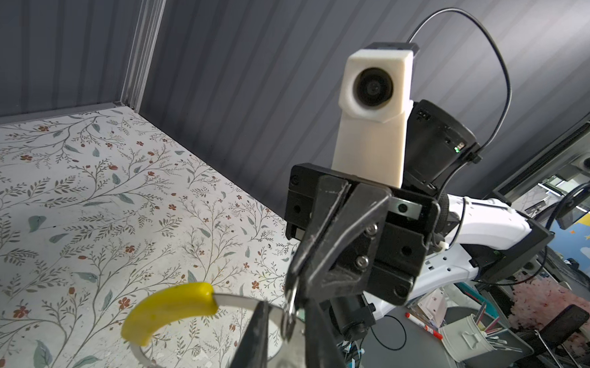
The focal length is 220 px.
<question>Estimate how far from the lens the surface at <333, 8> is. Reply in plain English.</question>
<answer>The surface at <333, 8> has a depth from the camera of 20.6 inches.</answer>
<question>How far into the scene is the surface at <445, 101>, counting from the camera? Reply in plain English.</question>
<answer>The photo places the surface at <445, 101> at a depth of 22.0 inches.</answer>
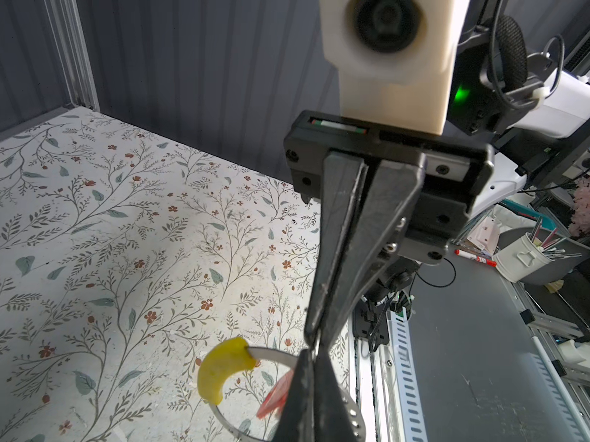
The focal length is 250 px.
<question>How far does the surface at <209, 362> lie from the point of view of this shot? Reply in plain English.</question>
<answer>In camera coordinates, the surface at <209, 362> has a depth of 5.2 inches.</answer>
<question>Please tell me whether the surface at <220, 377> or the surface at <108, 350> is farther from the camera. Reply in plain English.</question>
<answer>As for the surface at <220, 377> and the surface at <108, 350>, the farther away is the surface at <108, 350>.</answer>
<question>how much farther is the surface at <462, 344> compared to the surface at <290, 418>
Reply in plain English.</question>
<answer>Compared with the surface at <290, 418>, the surface at <462, 344> is farther from the lens by 17.1 inches.</answer>
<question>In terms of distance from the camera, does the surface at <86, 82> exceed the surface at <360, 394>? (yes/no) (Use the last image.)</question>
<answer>Yes.</answer>
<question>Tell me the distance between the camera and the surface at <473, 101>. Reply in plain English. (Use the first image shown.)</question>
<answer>The camera sees the surface at <473, 101> at a depth of 21.6 inches.</answer>
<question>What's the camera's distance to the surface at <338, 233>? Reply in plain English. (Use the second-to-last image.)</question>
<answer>The camera depth at the surface at <338, 233> is 4.5 inches.</answer>
